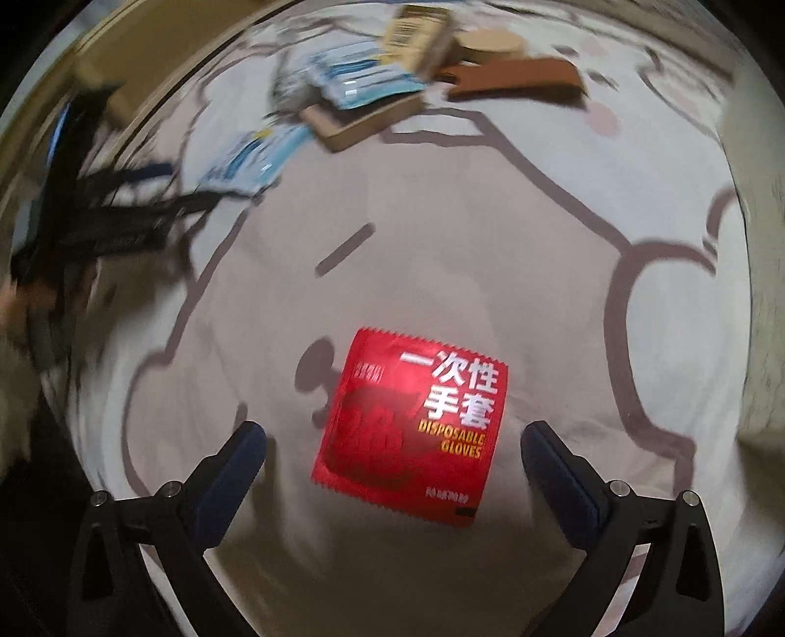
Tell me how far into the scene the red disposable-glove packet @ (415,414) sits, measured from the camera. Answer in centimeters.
Roughly 9.8 centimeters.
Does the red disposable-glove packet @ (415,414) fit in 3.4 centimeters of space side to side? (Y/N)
N.
